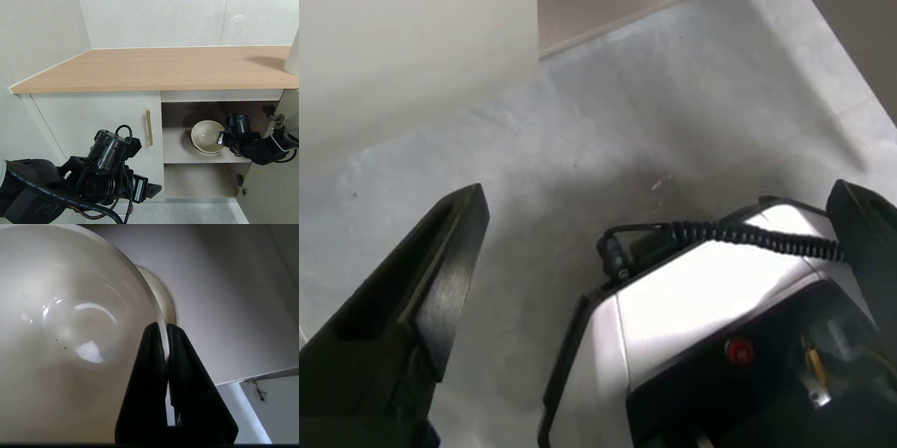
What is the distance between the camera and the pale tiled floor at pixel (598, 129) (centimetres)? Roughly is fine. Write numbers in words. sixty-eight centimetres
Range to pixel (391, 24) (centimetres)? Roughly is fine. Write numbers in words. thirty-two centimetres
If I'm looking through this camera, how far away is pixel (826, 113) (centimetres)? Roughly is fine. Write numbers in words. seventy-two centimetres
